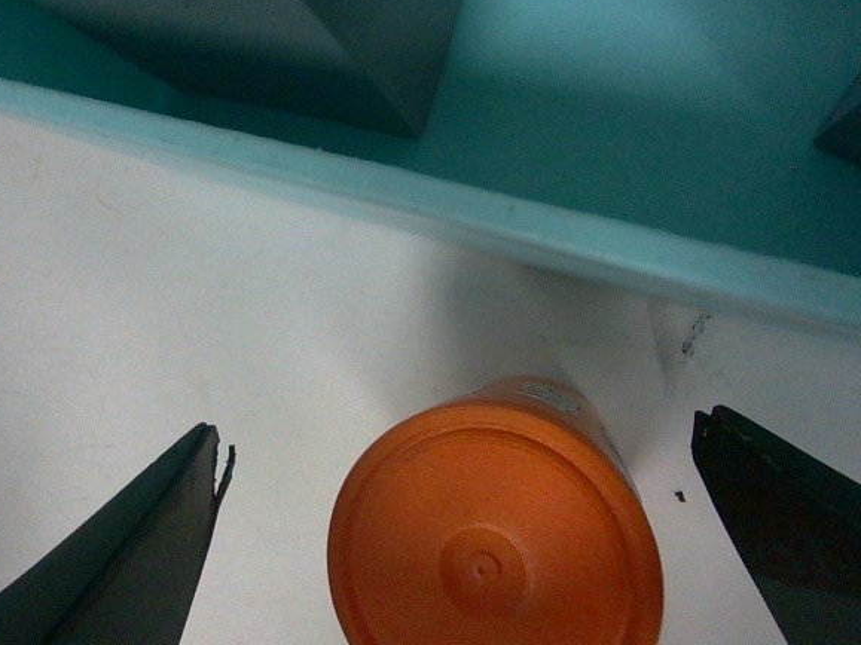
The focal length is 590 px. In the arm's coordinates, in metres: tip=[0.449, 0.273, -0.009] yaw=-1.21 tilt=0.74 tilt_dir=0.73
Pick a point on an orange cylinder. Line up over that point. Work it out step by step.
Orange cylinder: at (489, 522)
Where the gripper would land: (432, 428)
Error right in the image ~ 0.012 m
Error up in the image ~ -0.012 m
Image right, in the arm's axes = (cos(yaw), sin(yaw)) = (cos(-1.21), sin(-1.21)) = (0.353, -0.936)
Image up, in the arm's axes = (-sin(yaw), cos(yaw)) = (0.936, 0.353)
Move = error right * image right + error up * image up = 0.012 * (0.353, -0.936) + (-0.012) * (0.936, 0.353) = (-0.007, -0.015) m
New position = tip + move = (0.449, 0.273) + (-0.007, -0.015) = (0.442, 0.258) m
Length of the move = sqrt((-0.007)**2 + (-0.015)**2) = 0.017 m
Lined up already (within 0.02 m)? 0.017 < 0.02, so yes
